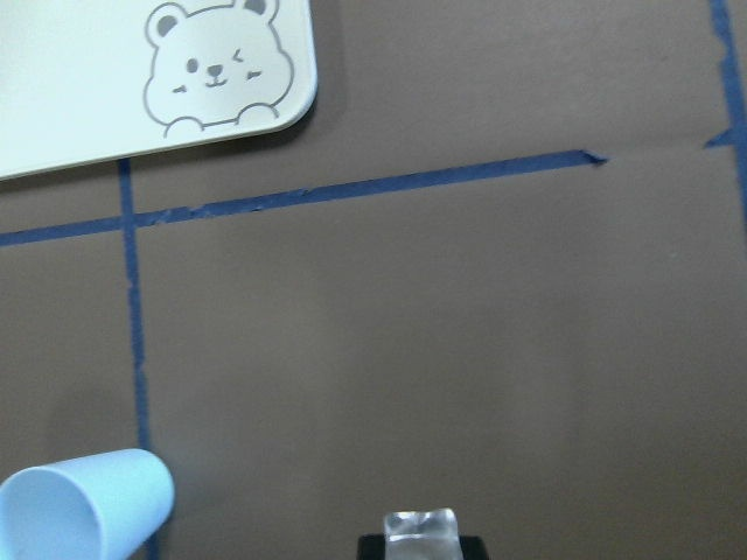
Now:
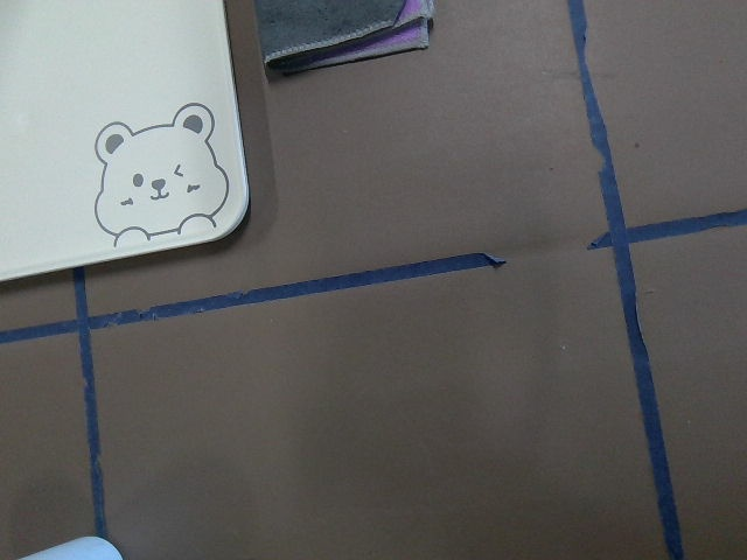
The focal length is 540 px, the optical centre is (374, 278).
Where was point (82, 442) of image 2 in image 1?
[124, 349]
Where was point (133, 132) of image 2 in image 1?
[188, 13]
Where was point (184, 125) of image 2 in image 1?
[246, 6]
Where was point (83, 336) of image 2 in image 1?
[128, 234]
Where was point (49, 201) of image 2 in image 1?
[93, 87]
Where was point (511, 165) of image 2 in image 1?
[619, 52]
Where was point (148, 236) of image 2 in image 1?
[202, 126]
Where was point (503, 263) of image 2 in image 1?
[605, 161]
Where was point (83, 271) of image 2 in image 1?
[129, 164]
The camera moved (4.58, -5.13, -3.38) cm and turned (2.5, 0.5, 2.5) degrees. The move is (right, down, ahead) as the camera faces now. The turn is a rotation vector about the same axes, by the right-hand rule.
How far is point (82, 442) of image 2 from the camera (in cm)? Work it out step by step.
In image 1: (124, 349)
Lens distortion: small
With the camera's turn undone = (124, 349) rotated by (-2.5, -0.5, -2.5) degrees = (120, 385)
Shift in y = 385 − 442 = -57 px
Pixels from centre = 385 − 278 = 107 px
Depth = (focal length × move down − pixels from centre × move ahead) ÷ shift = (540 × (-5.13) − 107 × (-3.38)) ÷ (-57) = (-2770.2 − (-361.66)) ÷ (-57) = -2408.54 ÷ (-57) = 42.3 cm
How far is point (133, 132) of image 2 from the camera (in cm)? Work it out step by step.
In image 1: (188, 13)
Lens distortion: small
With the camera's turn undone = (188, 13) rotated by (-2.5, -0.5, -2.5) degrees = (176, 49)
Shift in y = 49 − 132 = -83 px
Pixels from centre = 49 − 278 = -229 px
Depth = (focal length × move down − pixels from centre × move ahead) ÷ shift = (540 × (-5.13) − (-229) × (-3.38)) ÷ (-83) = (-2770.2 − 774.02) ÷ (-83) = -3544.22 ÷ (-83) = 42.7 cm
